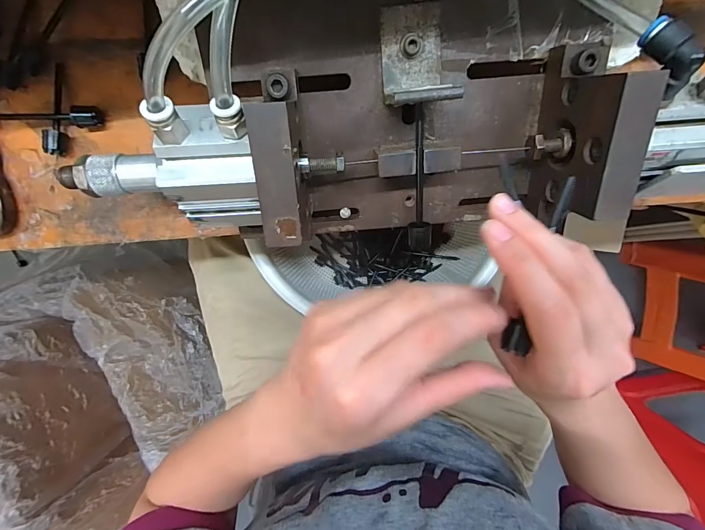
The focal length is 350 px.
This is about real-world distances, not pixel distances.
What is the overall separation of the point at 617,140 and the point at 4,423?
35.47 inches

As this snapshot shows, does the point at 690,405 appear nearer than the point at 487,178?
No

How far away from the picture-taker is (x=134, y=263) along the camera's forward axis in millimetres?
685

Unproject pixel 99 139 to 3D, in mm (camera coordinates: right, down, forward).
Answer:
(-191, -95, 264)

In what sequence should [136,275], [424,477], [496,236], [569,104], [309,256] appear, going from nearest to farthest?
[496,236] < [569,104] < [424,477] < [309,256] < [136,275]

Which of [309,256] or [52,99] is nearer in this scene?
[52,99]

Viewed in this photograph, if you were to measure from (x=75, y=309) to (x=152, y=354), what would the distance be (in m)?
0.13

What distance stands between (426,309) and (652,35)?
0.539 ft

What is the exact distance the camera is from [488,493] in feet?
0.82

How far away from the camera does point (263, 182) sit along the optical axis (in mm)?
173

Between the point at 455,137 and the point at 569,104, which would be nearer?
the point at 569,104

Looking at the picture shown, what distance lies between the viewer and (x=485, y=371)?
0.588ft

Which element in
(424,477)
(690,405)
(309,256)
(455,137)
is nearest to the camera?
(455,137)

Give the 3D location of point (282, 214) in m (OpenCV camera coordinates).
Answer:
(-0.036, -0.026, 0.180)

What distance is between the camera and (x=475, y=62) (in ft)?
0.70

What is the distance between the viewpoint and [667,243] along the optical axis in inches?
34.44

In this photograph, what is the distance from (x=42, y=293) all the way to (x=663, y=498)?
769 mm

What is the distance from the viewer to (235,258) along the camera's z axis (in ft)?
1.51

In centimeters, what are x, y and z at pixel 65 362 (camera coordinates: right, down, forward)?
(-54.7, 18.5, 66.6)

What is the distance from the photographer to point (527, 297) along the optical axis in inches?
5.95

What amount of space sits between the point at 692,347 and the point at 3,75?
62.36 inches

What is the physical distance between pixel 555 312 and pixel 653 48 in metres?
0.14

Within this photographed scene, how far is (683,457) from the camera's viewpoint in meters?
0.75
